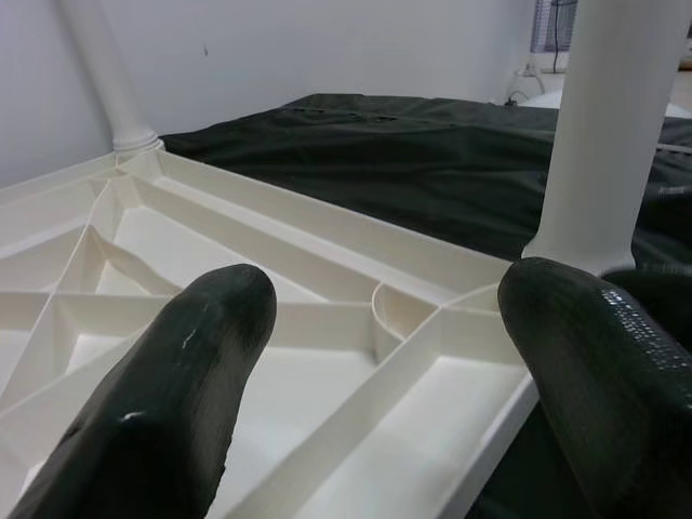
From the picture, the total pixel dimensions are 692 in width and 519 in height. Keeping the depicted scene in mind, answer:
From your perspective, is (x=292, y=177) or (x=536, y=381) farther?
(x=292, y=177)

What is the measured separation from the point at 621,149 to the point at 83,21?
45.6 cm

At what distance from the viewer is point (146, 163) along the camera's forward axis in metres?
0.450

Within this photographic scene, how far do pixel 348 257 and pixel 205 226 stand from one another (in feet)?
0.473

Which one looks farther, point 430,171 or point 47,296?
point 430,171

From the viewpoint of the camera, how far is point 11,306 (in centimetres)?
26.9

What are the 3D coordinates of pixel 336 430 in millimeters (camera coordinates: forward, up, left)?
(161, -63, 6)

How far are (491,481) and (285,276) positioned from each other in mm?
179

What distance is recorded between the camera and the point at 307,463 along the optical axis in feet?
0.502

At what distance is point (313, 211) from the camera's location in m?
0.320

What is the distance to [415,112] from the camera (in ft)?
2.083

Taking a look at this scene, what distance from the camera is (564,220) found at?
0.203m

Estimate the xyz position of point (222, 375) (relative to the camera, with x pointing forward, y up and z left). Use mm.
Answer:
(69, -18, 21)

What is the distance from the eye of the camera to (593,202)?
193 millimetres

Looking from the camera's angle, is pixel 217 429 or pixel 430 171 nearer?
pixel 217 429

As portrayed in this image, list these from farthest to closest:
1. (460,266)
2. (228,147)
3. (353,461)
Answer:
(228,147), (460,266), (353,461)

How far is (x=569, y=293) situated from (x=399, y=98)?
0.707 m

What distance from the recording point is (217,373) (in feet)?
0.219

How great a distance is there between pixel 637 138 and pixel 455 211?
192 millimetres

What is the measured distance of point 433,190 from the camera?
1.318 ft

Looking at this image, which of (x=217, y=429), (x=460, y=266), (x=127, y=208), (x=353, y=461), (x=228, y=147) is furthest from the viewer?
(x=228, y=147)

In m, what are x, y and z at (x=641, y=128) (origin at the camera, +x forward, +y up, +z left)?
(0.174, 0.053, -0.116)

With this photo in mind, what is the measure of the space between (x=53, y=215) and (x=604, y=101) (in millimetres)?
433
